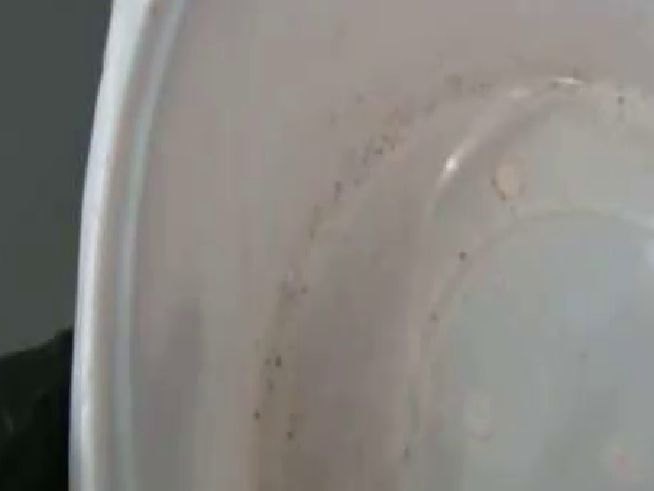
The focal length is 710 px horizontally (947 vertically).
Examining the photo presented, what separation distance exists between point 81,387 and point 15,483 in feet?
0.044

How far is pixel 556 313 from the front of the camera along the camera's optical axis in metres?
0.191

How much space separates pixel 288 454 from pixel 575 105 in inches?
4.49

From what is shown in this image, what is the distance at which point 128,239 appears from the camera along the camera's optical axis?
104 millimetres

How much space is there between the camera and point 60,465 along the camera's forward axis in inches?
3.75

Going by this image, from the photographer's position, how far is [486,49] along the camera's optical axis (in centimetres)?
19.7

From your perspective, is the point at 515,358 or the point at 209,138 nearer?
the point at 209,138

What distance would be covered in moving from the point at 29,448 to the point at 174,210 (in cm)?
4.2

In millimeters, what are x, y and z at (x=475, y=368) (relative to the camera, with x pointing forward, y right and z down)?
(185, 40, 25)

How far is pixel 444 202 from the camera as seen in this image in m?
0.197

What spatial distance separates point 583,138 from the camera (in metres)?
0.204

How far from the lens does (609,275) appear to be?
19.5 cm

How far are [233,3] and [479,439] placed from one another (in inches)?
4.03

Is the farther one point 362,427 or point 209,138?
point 362,427

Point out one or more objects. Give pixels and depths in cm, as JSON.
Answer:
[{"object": "large bowl", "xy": [575, 71], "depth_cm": 20.4}]

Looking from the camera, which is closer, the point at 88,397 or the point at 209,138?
the point at 88,397

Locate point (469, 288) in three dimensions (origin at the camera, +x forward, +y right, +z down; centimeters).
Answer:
(19.1, 3.9, 0.9)

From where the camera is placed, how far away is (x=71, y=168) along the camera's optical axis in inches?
7.92
